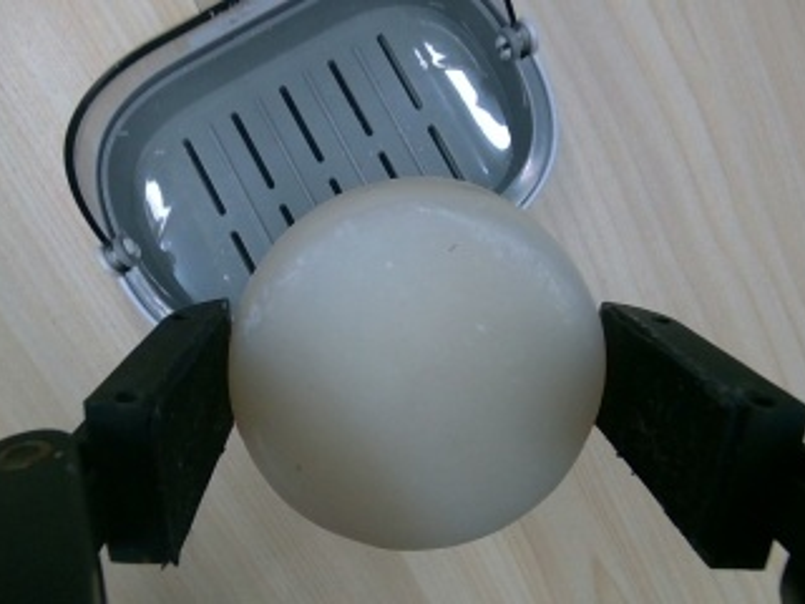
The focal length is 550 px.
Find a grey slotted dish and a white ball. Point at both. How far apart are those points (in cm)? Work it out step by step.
Grey slotted dish: pixel (247, 152), depth ≈ 18.1 cm
White ball: pixel (416, 366), depth ≈ 7.9 cm
Offset across the image ≈ 7.4 cm
Depth offset = 18.1 − 7.9 = 10.2 cm
Straight-line distance = √(offset across the image² + depth offset²) = √(7.4² + 10.2²) = 12.6 cm
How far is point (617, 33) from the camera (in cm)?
19.8
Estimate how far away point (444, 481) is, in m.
0.08
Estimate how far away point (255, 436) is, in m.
0.09
